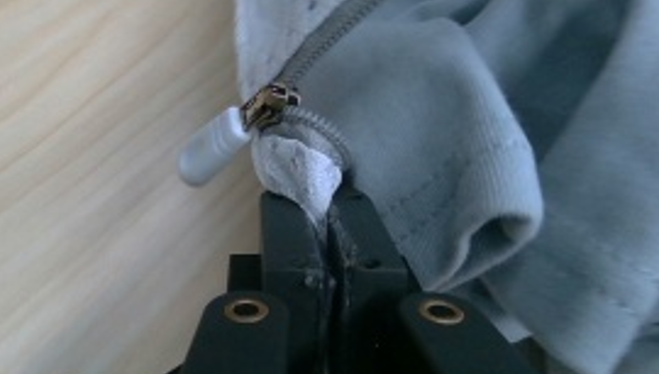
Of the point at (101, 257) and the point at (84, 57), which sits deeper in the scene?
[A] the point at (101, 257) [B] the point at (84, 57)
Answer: [B]
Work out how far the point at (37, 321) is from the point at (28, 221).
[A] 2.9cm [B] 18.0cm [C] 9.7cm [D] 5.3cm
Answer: [A]
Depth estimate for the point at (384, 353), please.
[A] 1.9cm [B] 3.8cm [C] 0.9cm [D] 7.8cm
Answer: [D]
